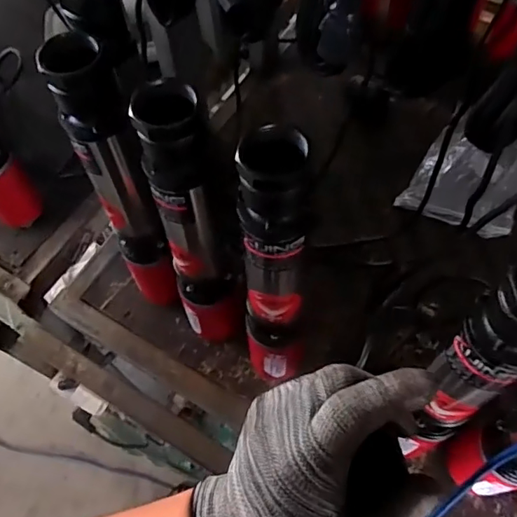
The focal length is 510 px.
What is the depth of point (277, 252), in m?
0.490
